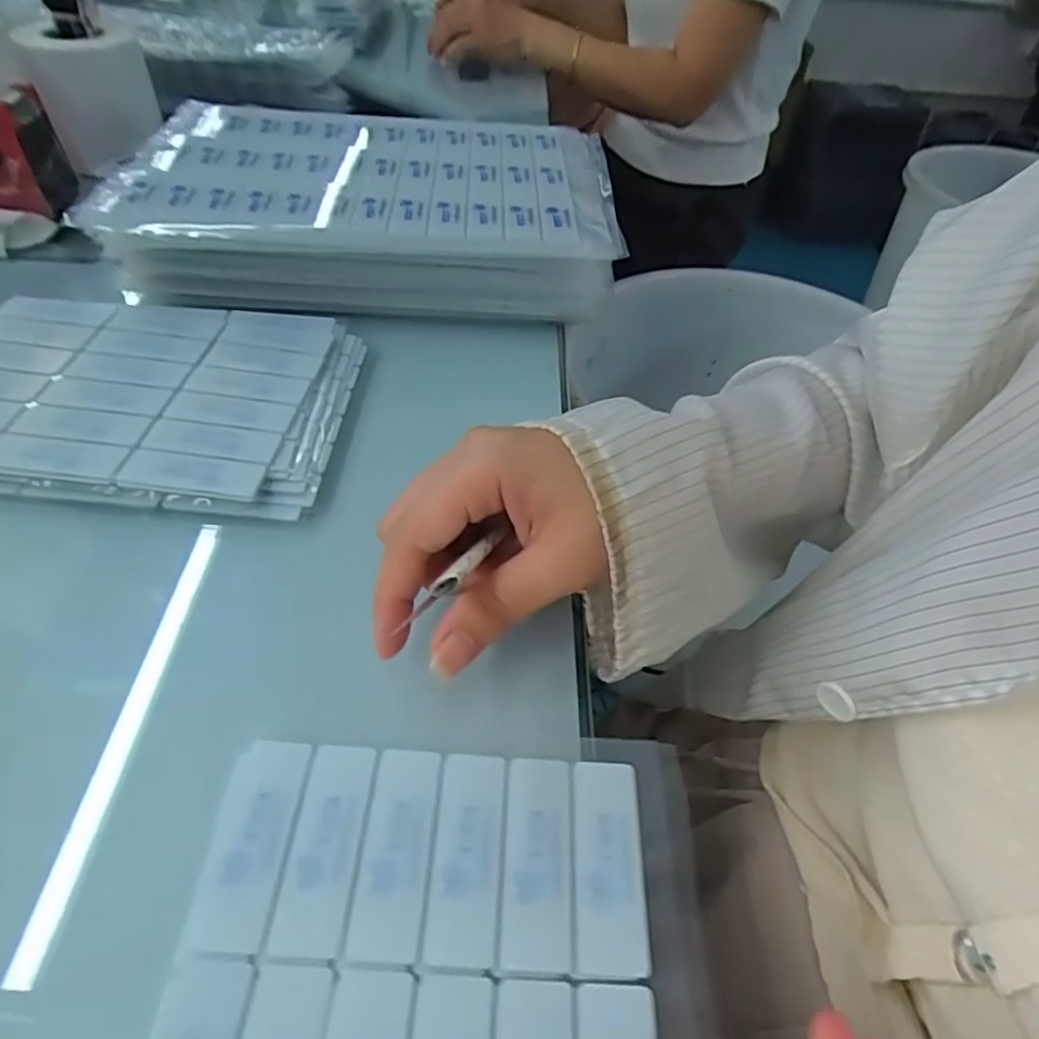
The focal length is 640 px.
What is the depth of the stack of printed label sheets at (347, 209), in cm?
43.4
